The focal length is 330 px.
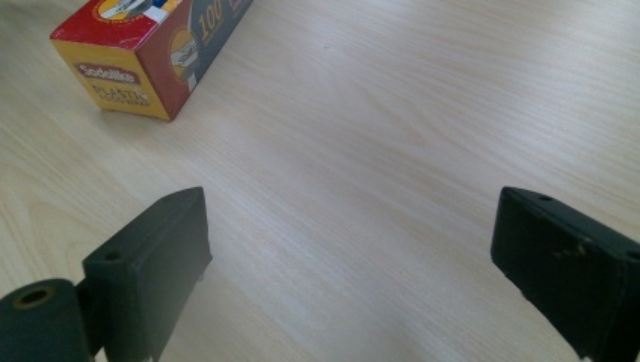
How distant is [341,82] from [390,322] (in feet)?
0.516

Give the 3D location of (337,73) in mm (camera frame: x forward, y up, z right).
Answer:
(235, 77, 13)

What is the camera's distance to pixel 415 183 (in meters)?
0.183

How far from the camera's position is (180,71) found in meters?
0.204

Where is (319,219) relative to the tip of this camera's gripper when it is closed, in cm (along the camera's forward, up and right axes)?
(5.8, -1.4, -0.9)

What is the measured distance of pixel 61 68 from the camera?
23.5 centimetres

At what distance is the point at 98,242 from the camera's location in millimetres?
162

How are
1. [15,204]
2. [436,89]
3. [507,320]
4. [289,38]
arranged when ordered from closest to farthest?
1. [507,320]
2. [15,204]
3. [436,89]
4. [289,38]

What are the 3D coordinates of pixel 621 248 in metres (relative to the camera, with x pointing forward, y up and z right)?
(0.061, -0.013, 0.057)

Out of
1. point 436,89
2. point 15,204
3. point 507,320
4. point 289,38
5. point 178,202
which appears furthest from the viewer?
point 289,38

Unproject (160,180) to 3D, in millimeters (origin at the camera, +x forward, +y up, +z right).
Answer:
(183, 0, -89)

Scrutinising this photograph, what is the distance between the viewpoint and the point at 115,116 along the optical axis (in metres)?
0.209

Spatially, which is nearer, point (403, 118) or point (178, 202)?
point (178, 202)

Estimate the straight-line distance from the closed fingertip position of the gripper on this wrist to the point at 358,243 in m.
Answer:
0.057

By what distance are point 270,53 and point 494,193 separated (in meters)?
0.181

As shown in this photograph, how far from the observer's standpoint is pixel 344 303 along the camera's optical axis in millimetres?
147

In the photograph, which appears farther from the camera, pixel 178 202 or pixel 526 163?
pixel 526 163

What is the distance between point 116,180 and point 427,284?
0.173 m

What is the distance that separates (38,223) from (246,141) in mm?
115

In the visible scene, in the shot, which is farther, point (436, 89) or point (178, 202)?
point (436, 89)

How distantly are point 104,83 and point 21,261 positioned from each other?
0.103 m

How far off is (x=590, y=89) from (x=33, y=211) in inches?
13.84

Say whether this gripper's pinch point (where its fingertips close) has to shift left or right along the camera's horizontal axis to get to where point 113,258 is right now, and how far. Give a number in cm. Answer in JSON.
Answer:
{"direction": "left", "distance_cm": 4.7}

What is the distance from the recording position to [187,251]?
0.080 metres

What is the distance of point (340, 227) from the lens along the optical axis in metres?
0.168

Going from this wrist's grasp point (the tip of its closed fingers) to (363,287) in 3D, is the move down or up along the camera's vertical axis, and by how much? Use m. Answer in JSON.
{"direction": "down", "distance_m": 0.043}

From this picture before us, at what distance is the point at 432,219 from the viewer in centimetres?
17.0
